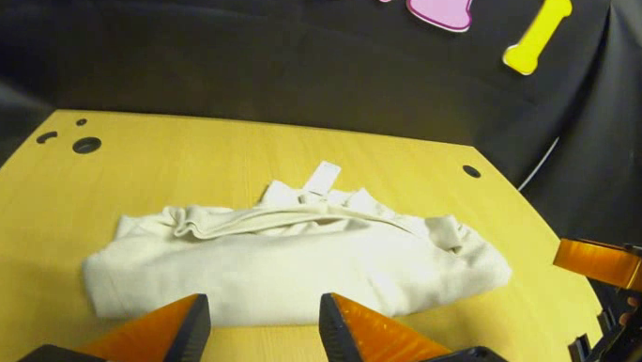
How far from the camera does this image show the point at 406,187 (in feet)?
1.868

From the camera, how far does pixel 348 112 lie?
59.9cm

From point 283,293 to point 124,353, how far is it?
22.0 cm

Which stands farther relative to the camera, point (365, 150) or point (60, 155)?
point (365, 150)

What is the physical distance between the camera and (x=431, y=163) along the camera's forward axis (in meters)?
0.687

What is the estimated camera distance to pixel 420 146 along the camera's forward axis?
0.731 metres

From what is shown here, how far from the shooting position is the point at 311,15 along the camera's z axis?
1.315ft

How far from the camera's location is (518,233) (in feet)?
1.873

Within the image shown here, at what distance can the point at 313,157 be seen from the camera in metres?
0.552

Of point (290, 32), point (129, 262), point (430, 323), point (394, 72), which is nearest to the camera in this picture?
point (129, 262)

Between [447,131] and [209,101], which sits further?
[447,131]

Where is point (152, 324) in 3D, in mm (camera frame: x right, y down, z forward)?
(-66, 69, 97)

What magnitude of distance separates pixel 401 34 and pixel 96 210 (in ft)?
1.824

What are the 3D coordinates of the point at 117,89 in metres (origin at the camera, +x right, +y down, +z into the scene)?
(-0.376, -0.195, 0.447)

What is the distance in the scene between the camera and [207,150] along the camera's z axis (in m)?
0.477

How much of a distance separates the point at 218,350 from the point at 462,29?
0.620 metres

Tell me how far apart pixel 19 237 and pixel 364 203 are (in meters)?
0.499

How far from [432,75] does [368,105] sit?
0.487 feet

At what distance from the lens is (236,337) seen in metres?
0.242

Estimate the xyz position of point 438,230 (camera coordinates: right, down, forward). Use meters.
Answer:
(0.183, 0.087, 0.434)

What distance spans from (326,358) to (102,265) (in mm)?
245

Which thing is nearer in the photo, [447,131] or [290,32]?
[290,32]

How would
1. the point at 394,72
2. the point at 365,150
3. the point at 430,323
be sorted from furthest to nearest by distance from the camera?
the point at 365,150 → the point at 394,72 → the point at 430,323
